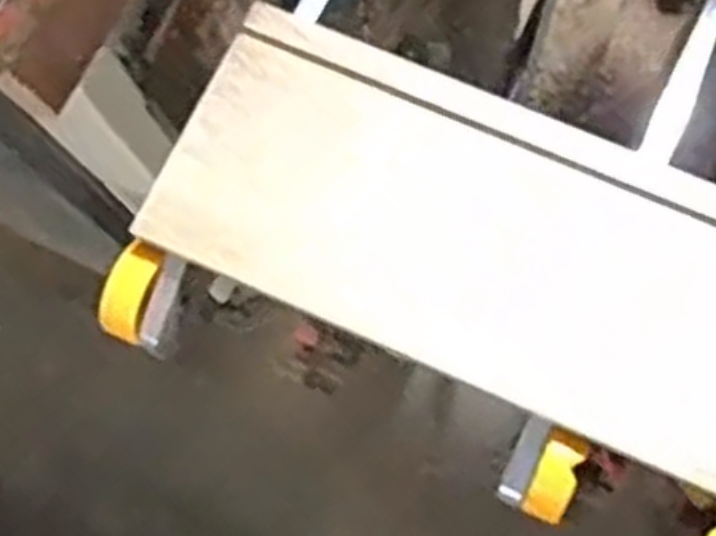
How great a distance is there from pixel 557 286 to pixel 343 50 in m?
0.14

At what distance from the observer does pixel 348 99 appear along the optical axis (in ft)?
1.56

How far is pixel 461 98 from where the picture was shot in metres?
0.47

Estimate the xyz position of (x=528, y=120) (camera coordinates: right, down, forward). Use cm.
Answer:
(7.2, -6.2, 46.5)

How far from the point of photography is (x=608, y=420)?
1.434ft

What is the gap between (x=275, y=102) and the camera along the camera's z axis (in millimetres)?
480

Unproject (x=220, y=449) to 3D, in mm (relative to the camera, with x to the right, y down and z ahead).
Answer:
(-167, 222, 1427)

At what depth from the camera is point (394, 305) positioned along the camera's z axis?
457 mm

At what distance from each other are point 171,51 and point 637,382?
1.759 feet

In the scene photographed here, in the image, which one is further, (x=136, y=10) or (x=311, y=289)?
(x=136, y=10)

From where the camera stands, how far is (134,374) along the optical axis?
1468 millimetres

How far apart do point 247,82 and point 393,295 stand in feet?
0.37

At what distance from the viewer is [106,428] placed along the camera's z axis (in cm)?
148.5

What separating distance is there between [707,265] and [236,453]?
1.04m

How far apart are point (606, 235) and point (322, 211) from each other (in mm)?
117

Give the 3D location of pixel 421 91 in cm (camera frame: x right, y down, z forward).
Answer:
(2.7, -7.5, 47.2)

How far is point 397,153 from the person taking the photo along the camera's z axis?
1.540 ft

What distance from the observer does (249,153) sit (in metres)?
0.48

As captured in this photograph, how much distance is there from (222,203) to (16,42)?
0.349 feet
